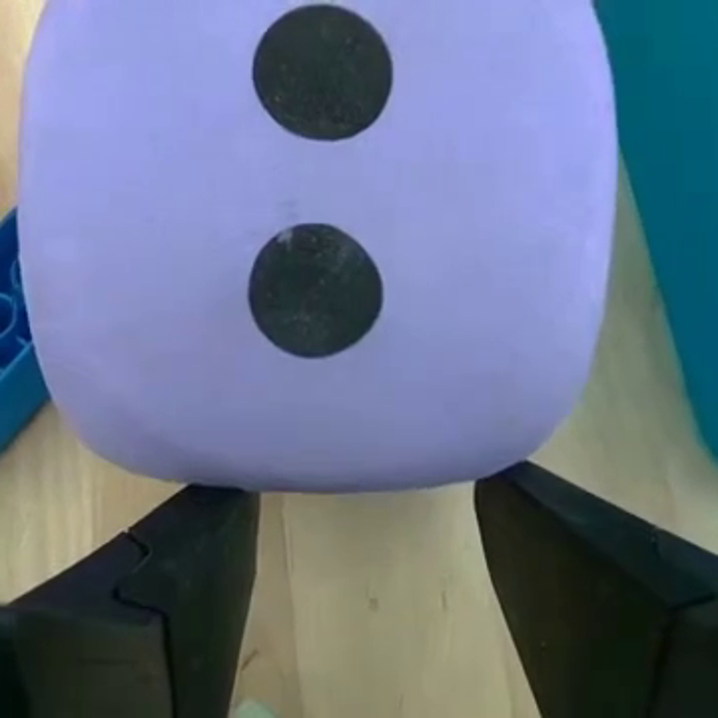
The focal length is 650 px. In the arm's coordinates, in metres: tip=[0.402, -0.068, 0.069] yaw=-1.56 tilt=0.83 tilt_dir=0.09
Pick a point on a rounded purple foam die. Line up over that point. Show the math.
Rounded purple foam die: at (320, 172)
Where the gripper would land: (363, 472)
Offset right in the picture ≈ -0.004 m
Offset up in the picture ≈ 0.021 m
Picture right, in the arm's axes = (cos(yaw), sin(yaw)) = (cos(-1.56), sin(-1.56)) = (0.011, -1.000)
Picture up, in the arm's axes = (-sin(yaw), cos(yaw)) = (1.000, 0.011)
Move = offset right × picture right + offset up × picture up = -0.004 × (0.011, -1.000) + 0.021 × (1.000, 0.011) = (0.021, 0.004) m
Goal = tip + move = (0.402, -0.068) + (0.021, 0.004) = (0.423, -0.064) m
Length of the move = √(0.021² + 0.004²) = 0.021 m
Already lined up (within 0.02 m)? 0.021 ≥ 0.02, so no
